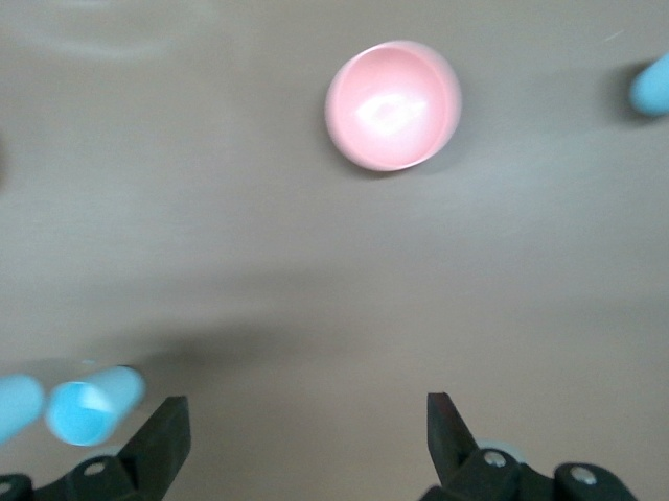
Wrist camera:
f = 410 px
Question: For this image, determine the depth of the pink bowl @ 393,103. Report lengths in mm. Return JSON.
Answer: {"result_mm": 468}

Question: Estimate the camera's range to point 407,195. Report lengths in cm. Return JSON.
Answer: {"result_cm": 48.5}

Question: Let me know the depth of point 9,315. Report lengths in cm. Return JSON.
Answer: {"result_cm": 53.7}

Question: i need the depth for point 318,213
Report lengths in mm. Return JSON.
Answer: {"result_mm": 494}

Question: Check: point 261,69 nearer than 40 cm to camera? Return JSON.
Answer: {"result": false}

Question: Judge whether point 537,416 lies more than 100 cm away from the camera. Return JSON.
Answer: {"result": false}

